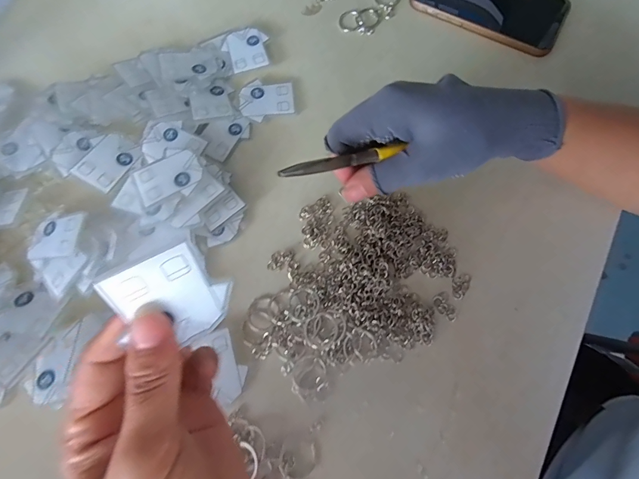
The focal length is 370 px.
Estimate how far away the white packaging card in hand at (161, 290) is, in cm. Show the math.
Endpoints: (109, 307), (200, 260)
True size ~ 4.6 cm
Apparent size = sqrt((200 - 109)**2 + (307 - 260)**2) = 102 px
Depth = focal length * true size / apparent size = 370 * 4.6 / 102 = 16.7 cm
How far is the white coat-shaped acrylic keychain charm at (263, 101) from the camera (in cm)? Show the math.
Endpoints: (238, 101), (294, 101)
True size ~ 5.1 cm
Apparent size = 294 - 238 = 56 px
Depth = focal length * true size / apparent size = 370 * 5.1 / 56 = 33.7 cm
